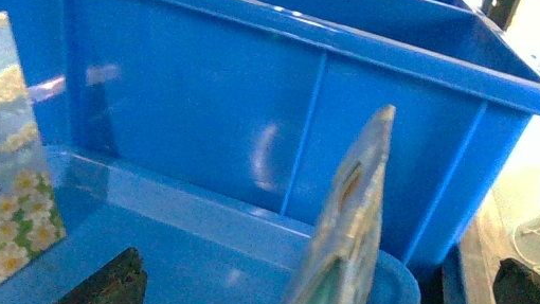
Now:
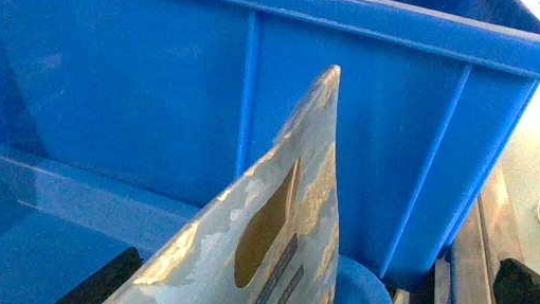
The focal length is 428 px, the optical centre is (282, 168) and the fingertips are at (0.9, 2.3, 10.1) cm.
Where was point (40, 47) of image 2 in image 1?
[125, 63]
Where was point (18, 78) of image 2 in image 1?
[104, 90]
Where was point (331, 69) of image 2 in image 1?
[388, 107]
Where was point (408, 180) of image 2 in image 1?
[429, 191]
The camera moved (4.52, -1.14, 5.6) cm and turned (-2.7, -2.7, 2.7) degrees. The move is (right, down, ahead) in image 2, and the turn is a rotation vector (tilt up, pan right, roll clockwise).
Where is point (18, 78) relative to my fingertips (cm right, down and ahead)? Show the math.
In image 1: (104, 90)
Lens distortion: small
With the camera's turn undone = (104, 90) rotated by (2.7, 2.7, -2.7) degrees = (122, 79)
Disparity in x = 122 - 18 = 104 px
Pixels from centre = 122 - 282 = -160 px
Depth = (focal length · move right - pixels from centre · move ahead) / disparity = (428 · 4.52 - (-160) · 5.6) / 104 = (1934.56 - (-896)) / 104 = 2830.56 / 104 = 27.2 cm
Right of the camera ≈ -17.0 cm
Down from the camera ≈ -5.8 cm
From the fingertips = (right, down, depth) - fingertips = (-17.0, -5.8, 27.2) - (0.9, 2.3, 10.1) = (-17.9, -8.1, 17.1) cm
Between the fingers? no
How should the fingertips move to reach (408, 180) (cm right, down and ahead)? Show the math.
In image 1: (429, 191)
Lens distortion: small
With the camera's turn undone = (429, 191) rotated by (2.7, 2.7, -2.7) degrees = (452, 163)
Disparity in x = 452 - 408 = 44 px
Pixels from centre = 452 - 282 = 170 px
Depth = (focal length · move right - pixels from centre · move ahead) / disparity = (428 · 4.52 - 170 · 5.6) / 44 = (1934.56 - 952) / 44 = 982.56 / 44 = 22.3 cm
Right of the camera = (x - centre x) · depth / focal length = (408 - 282) · 22.3 / 428 = 6.6 cm
Down from the camera = (y - centre y) · depth / focal length = (180 - 168) · 22.3 / 428 = 0.6 cm
From the fingertips = (right, down, depth) - fingertips = (6.6, 0.6, 22.3) - (0.9, 2.3, 10.1) = (5.7, -1.7, 12.2) cm
Between the fingers? no
